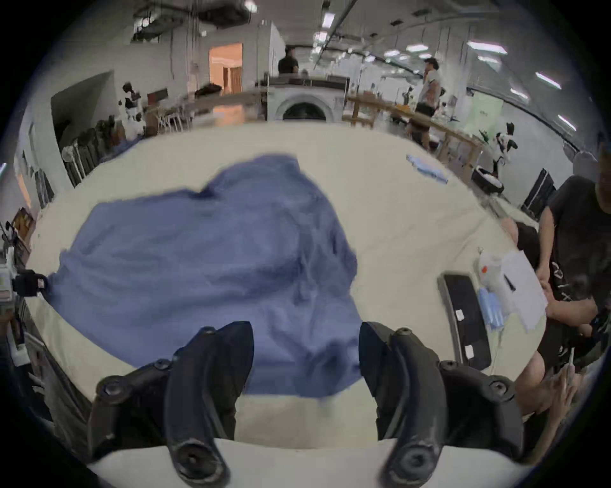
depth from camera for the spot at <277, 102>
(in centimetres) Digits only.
108.0
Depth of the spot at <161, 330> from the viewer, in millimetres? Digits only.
154
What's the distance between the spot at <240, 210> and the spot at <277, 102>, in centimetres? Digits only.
129.9
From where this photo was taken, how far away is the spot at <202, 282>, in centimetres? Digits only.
19.7
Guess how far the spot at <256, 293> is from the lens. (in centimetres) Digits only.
20.0
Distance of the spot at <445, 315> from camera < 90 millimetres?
no
